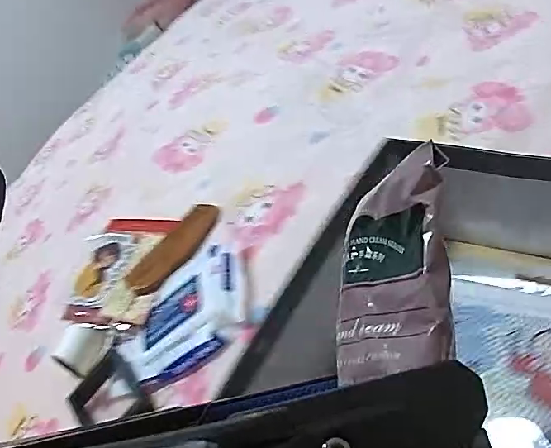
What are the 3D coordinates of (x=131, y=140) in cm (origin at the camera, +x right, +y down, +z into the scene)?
(-22.7, -13.2, 77.0)

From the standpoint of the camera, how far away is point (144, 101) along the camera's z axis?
881mm

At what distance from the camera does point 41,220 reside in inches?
30.47

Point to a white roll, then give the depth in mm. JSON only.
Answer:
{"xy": [75, 349], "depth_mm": 455}

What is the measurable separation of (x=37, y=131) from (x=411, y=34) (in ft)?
6.622

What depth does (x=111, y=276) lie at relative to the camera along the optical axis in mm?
497

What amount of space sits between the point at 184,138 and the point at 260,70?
144mm

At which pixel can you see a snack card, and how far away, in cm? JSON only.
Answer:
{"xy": [121, 266], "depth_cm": 50.4}

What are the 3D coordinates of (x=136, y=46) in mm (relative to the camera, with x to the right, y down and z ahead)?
(-664, -814, 2190)

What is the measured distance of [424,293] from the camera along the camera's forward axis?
0.122m

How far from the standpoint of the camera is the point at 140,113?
839 millimetres

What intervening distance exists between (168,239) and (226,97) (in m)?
0.268

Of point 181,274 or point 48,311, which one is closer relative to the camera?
point 181,274

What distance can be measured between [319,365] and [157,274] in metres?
0.263

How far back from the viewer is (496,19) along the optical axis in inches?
19.75

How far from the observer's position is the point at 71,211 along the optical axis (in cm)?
71.9

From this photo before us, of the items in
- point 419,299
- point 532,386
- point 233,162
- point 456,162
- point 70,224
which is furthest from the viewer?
point 70,224

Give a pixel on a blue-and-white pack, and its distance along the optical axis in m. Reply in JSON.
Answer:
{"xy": [187, 316], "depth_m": 0.417}

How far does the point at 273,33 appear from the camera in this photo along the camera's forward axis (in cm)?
78.6

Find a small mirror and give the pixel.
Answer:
(108, 398)

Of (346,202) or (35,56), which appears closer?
(346,202)
